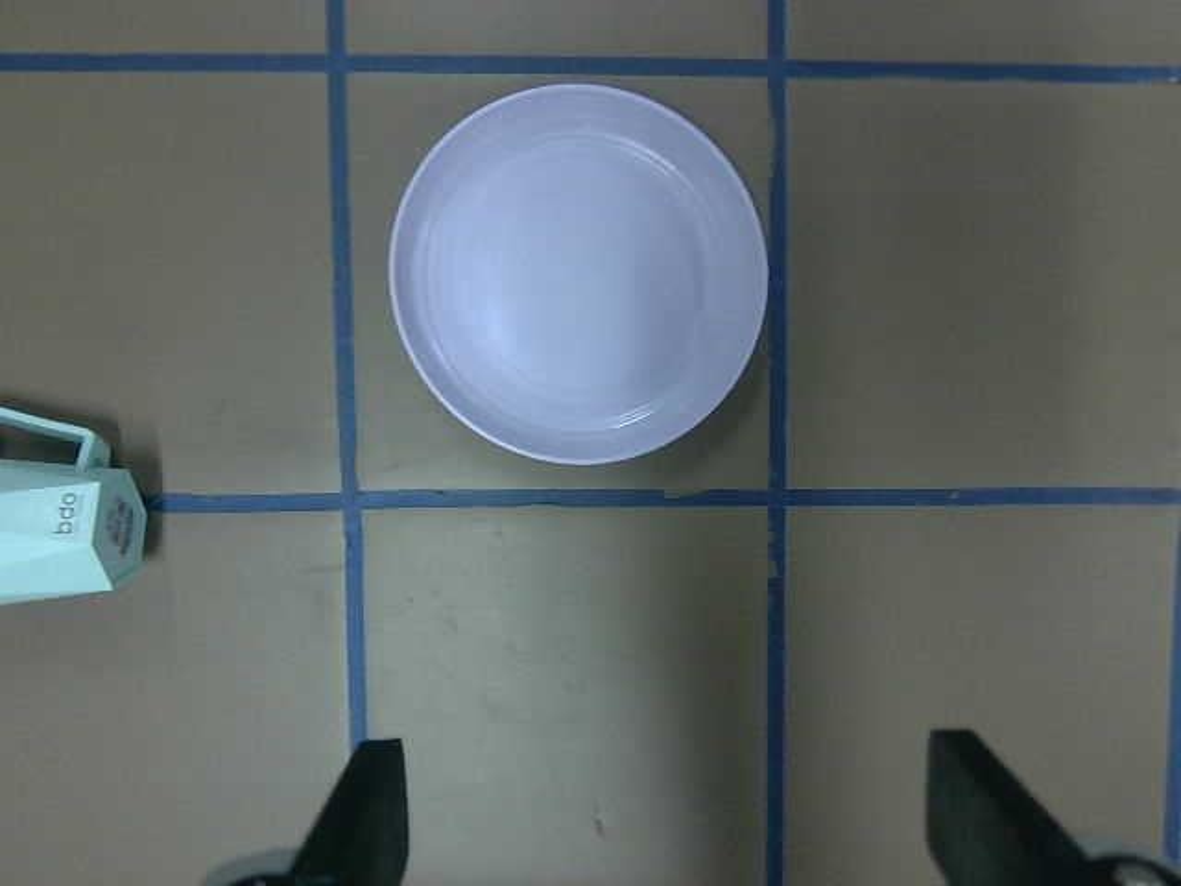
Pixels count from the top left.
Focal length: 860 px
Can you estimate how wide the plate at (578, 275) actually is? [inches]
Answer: 7.9 inches
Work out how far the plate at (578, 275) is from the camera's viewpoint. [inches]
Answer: 18.7 inches
